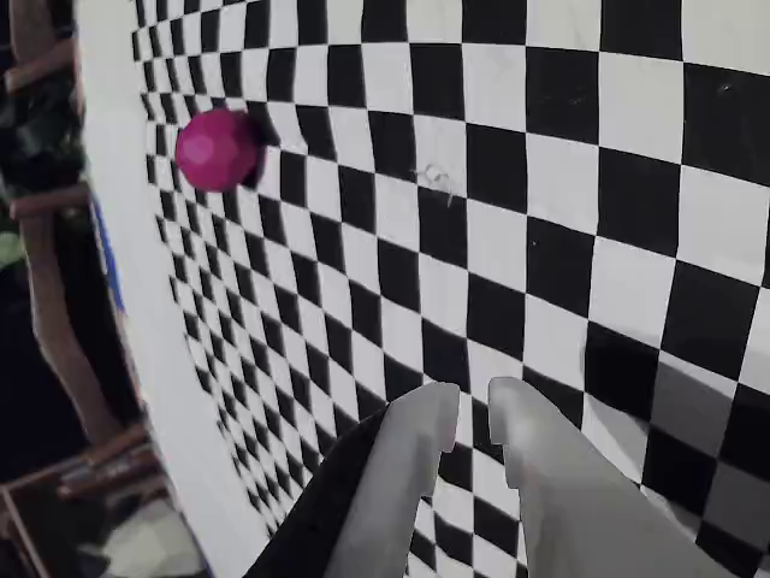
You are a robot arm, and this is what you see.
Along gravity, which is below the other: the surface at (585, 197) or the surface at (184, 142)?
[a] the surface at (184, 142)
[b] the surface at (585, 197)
[b]
